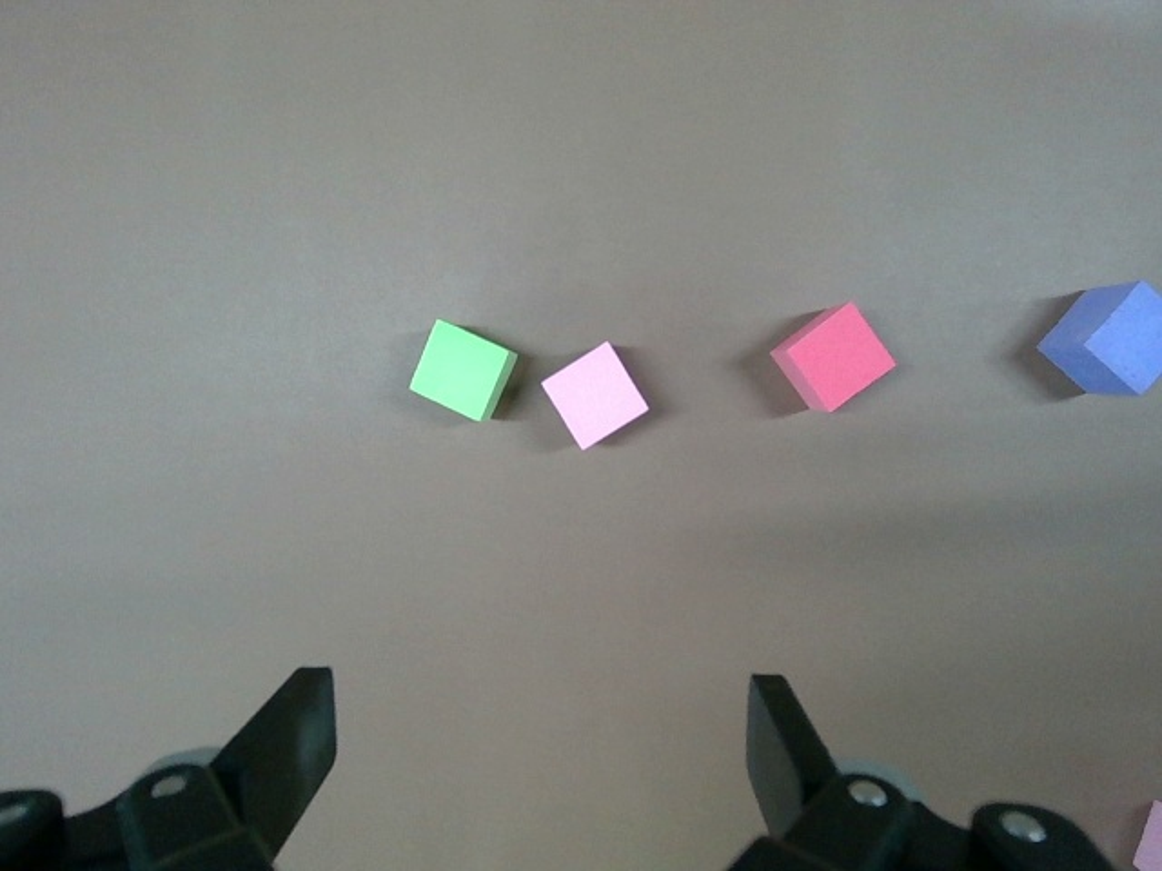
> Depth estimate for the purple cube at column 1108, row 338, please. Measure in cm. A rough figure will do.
52 centimetres.
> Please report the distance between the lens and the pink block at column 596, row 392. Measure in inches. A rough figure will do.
21 inches.
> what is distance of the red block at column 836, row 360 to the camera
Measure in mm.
527 millimetres.
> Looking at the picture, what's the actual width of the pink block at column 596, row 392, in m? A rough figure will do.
0.06 metres.
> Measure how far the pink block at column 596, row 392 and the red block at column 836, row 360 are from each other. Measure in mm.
182 millimetres.
